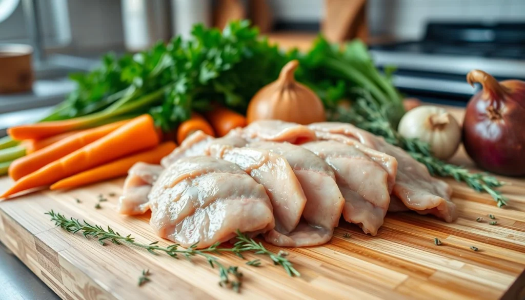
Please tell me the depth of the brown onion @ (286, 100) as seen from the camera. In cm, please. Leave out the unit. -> 70.3
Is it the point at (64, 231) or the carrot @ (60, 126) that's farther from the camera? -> carrot @ (60, 126)
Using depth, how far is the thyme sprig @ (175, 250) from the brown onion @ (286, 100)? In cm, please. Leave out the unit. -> 24.2
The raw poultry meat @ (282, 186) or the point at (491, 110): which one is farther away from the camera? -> point at (491, 110)
